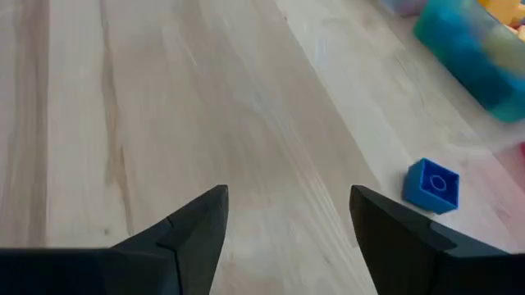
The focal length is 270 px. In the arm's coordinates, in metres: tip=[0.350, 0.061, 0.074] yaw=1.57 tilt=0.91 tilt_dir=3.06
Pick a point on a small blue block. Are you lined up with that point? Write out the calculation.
Small blue block: pixel (431, 187)
Spot straight below the gripper: (266, 240)
Offset right in the image ≈ 0.127 m
Offset up in the image ≈ 0.041 m
Image right, in the arm's axes = (cos(yaw), sin(yaw)) = (cos(1.57), sin(1.57)) = (0.001, 1.000)
Image up, in the arm's axes = (-sin(yaw), cos(yaw)) = (-1.000, 0.001)
Move = offset right × image right + offset up × image up = 0.127 × (0.001, 1.000) + 0.041 × (-1.000, 0.001) = (-0.041, 0.127) m
Target = tip + move = (0.350, 0.061) + (-0.041, 0.127) = (0.309, 0.188) m
Length of the move = √((-0.041)² + 0.127²) = 0.133 m
Lined up (within 0.02 m)? 0.133 ≥ 0.02, so no
